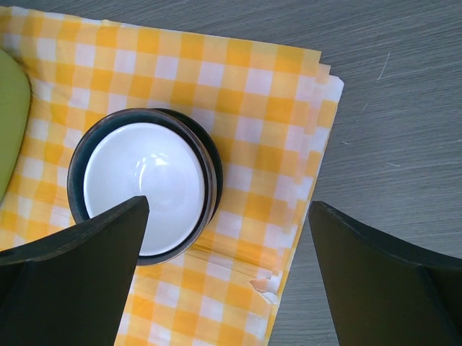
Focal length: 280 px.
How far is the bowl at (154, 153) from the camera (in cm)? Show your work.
Physical span ≈ 13.7 cm
Edges: (83, 137), (209, 221)
Apparent span = √((209 − 83)² + (221 − 137)²) = 151 px
Depth = focal length × physical span / apparent span = 280 × 13.7 / 151 = 25.4 cm
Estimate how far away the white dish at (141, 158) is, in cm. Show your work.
Physical span ≈ 11.5 cm
Edges: (96, 147), (196, 223)
Apparent span = √((196 − 96)² + (223 − 147)²) = 126 px
Depth = focal length × physical span / apparent span = 280 × 11.5 / 126 = 25.6 cm
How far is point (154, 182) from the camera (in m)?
0.262
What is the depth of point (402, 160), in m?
0.265
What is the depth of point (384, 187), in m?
0.269
